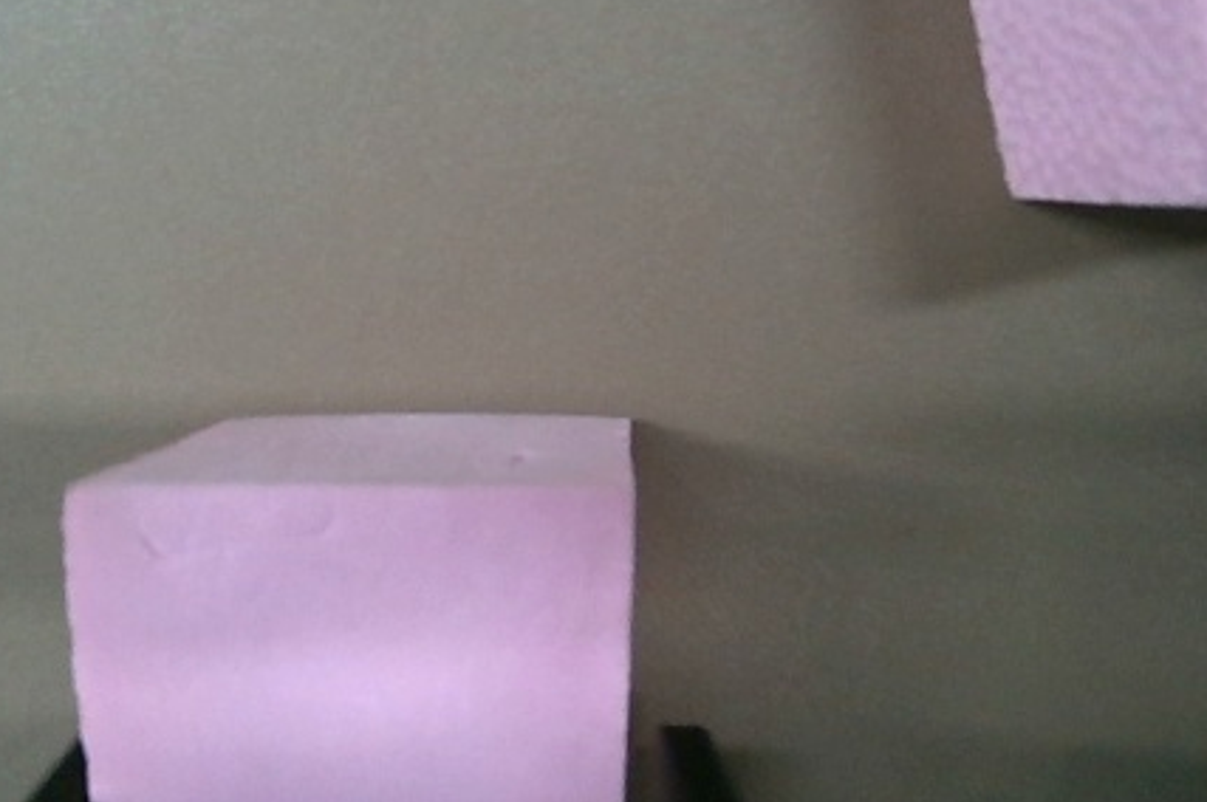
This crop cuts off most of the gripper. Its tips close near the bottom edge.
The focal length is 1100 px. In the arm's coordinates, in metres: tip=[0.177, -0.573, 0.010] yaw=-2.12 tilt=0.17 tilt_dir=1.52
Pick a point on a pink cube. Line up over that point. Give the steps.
Pink cube: at (357, 673)
Spot straight below the gripper: (400, 798)
Offset right in the picture ≈ 0.005 m, ignoring height (the point only appears left of the landing spot because of the viewpoint)
Offset up in the picture ≈ 0.038 m
Picture right, in the arm's axes = (cos(yaw), sin(yaw)) = (cos(-2.12), sin(-2.12)) = (-0.522, -0.853)
Picture up, in the arm's axes = (-sin(yaw), cos(yaw)) = (0.853, -0.522)
Move = offset right × picture right + offset up × picture up = 0.005 × (-0.522, -0.853) + 0.038 × (0.853, -0.522) = (0.030, -0.024) m
New position = tip + move = (0.177, -0.573) + (0.030, -0.024) = (0.207, -0.597) m
Distance to move = √(0.030² + (-0.024)²) = 0.038 m
Lined up to begin with (within 0.02 m)? 0.038 ≥ 0.02, so no
